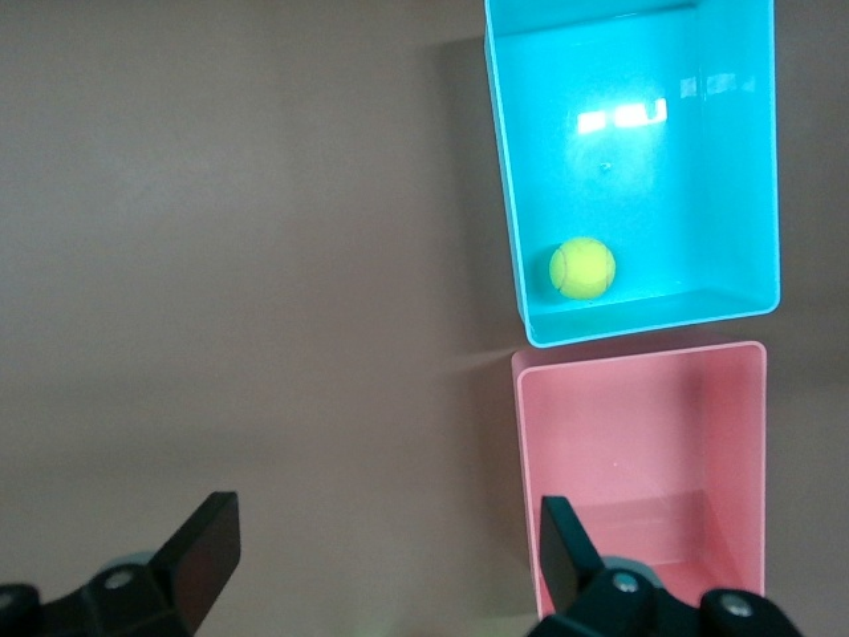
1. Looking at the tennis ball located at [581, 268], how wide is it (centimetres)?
Close to 6.7 centimetres.
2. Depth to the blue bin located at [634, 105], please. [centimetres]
Estimated at 54.5 centimetres.
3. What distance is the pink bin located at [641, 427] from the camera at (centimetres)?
Roughly 61.0 centimetres from the viewpoint.
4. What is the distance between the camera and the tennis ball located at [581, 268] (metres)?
0.529 metres.
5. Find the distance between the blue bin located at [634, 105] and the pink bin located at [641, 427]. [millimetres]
Just about 366 millimetres.
